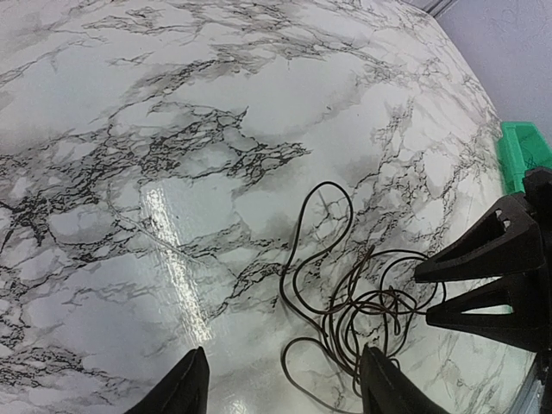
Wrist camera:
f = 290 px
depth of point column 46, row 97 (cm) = 14.3
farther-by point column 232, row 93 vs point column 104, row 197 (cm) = 5.8
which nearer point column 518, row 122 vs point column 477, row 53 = point column 518, row 122
